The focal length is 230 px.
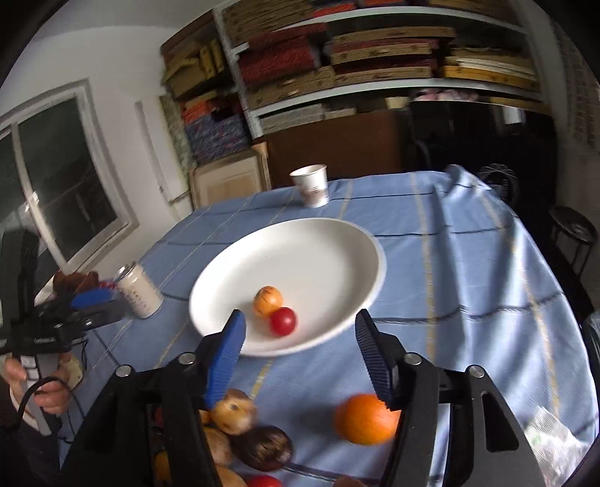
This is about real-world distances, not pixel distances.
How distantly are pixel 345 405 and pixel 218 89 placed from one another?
6.330 feet

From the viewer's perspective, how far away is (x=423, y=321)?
0.21 meters

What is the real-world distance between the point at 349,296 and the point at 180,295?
289mm

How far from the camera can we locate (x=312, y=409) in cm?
17.0

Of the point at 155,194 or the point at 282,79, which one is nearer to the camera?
the point at 282,79

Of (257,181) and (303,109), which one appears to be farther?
(257,181)

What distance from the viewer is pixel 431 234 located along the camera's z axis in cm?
32.2

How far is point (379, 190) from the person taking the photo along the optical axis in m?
0.50

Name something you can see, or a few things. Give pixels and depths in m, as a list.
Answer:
- white plate [338,239]: 0.347 m

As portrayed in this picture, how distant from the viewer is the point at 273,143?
1.29 metres

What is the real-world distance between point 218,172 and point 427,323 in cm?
155.2

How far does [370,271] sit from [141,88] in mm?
1909

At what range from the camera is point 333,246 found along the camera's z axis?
1.140ft

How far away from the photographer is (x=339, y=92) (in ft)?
3.31

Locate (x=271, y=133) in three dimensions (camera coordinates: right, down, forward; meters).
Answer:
(-0.183, -0.742, 1.261)

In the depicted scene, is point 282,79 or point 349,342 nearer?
point 349,342

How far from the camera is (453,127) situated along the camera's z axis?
32.20 inches

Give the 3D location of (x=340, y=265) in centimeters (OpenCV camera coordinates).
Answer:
(5.3, 1.3, 31.5)
